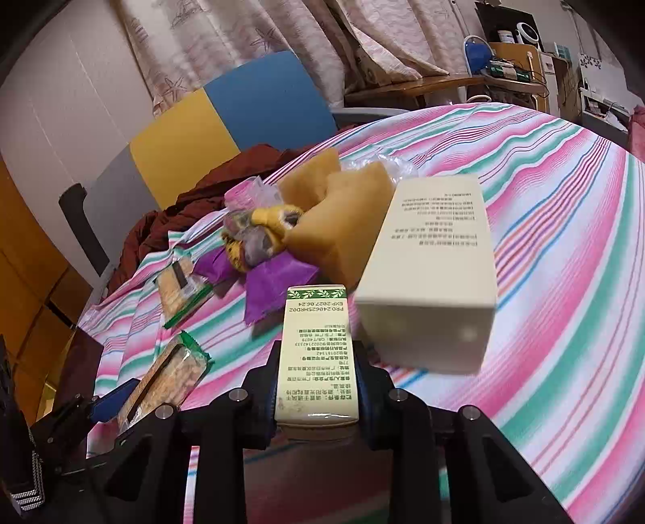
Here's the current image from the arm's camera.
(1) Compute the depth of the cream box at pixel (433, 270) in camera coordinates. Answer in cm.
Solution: 8.1
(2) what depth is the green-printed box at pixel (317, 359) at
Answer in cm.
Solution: 9.6
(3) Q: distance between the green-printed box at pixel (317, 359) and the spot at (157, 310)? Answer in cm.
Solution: 24.2
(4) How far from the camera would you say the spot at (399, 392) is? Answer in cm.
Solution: 7.6
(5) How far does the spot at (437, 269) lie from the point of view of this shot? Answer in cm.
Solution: 8.1
